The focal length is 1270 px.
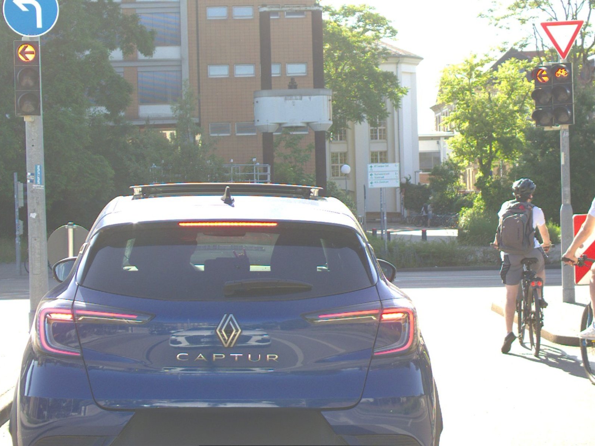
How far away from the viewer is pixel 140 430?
4904 mm

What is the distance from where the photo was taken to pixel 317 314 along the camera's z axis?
4.96m

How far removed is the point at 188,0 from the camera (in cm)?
7948

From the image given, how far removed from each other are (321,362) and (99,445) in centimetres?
90

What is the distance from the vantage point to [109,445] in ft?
15.8

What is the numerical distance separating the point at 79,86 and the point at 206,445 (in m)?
49.6

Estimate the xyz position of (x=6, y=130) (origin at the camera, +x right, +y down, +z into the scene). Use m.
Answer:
(-11.84, -3.75, 51.64)

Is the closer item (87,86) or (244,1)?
(87,86)

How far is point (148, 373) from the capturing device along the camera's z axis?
487 cm

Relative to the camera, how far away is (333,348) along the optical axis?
4.89 metres

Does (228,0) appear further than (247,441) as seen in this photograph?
Yes

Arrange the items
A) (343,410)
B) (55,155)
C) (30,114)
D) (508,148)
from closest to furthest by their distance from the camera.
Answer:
(343,410) → (30,114) → (55,155) → (508,148)

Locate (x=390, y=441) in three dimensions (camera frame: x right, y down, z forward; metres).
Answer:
(0.36, 0.83, 4.89)

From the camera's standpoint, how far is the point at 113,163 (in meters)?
54.3

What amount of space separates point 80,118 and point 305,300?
48693mm

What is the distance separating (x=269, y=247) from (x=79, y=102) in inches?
1958

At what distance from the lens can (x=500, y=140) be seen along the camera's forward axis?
76.4 metres

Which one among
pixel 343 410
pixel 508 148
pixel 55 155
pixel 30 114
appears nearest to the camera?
pixel 343 410

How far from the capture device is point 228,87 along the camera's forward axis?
7935cm

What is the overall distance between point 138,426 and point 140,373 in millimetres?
200

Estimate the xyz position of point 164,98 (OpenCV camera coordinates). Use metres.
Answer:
(-8.28, -7.71, 79.42)

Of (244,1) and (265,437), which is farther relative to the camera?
(244,1)

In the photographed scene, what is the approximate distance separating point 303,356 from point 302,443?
0.32m
